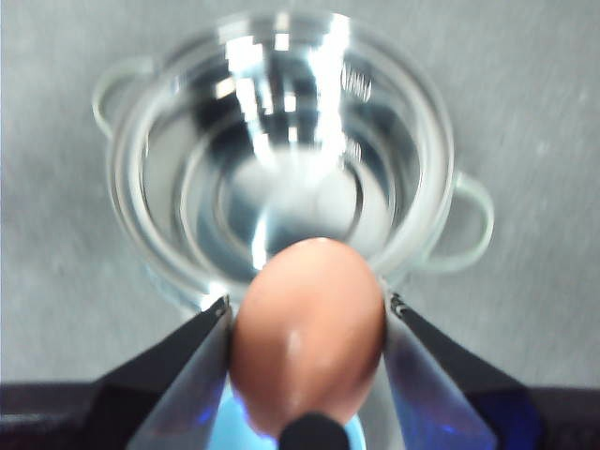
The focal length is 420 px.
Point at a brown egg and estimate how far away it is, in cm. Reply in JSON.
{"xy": [307, 339], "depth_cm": 10.2}
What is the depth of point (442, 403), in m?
0.086
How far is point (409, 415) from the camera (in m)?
0.103
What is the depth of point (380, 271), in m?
0.262
